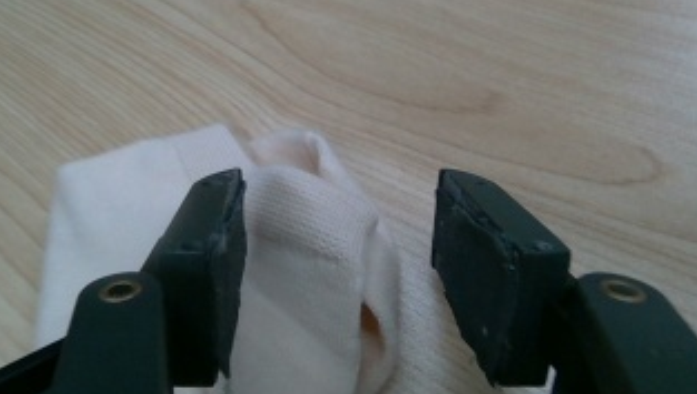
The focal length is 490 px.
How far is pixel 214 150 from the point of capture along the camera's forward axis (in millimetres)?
120

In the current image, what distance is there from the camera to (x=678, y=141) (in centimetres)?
12.6

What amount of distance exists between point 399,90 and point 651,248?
0.242 ft

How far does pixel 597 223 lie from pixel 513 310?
59 mm

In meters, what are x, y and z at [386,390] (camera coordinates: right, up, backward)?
(0.008, -0.042, -0.109)

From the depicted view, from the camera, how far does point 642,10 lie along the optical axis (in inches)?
5.70

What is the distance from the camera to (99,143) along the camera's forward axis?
0.15 m

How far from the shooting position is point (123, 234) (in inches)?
4.60

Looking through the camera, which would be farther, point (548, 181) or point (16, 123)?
point (16, 123)

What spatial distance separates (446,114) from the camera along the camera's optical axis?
138 mm

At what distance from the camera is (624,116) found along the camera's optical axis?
0.13 m

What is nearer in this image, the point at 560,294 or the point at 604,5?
the point at 560,294

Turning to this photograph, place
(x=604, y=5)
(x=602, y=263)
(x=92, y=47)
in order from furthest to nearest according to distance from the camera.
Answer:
(x=92, y=47)
(x=604, y=5)
(x=602, y=263)

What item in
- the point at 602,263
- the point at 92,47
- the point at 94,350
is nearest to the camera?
the point at 94,350

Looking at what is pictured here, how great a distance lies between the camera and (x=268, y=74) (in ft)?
0.50

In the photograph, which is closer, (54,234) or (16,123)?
(54,234)

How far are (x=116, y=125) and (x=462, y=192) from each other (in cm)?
11.9

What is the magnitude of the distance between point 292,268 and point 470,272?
0.03 meters

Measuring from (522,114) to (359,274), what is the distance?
7.8 cm

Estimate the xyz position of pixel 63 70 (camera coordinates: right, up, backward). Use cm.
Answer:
(-10.6, 4.7, -16.9)

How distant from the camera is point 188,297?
67 millimetres

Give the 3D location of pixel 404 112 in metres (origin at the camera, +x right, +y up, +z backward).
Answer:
(0.016, 0.024, -0.140)

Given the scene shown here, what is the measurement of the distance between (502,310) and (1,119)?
0.583 ft
